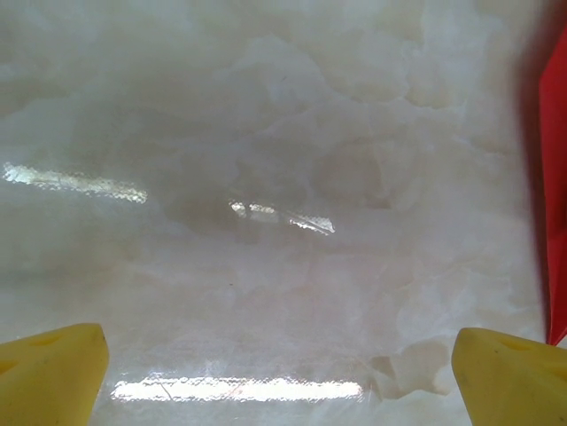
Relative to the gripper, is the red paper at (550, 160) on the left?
No
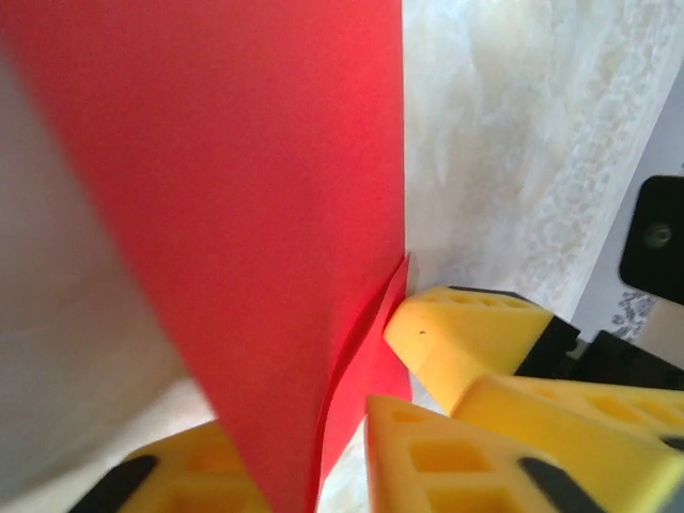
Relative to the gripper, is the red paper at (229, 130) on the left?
Yes
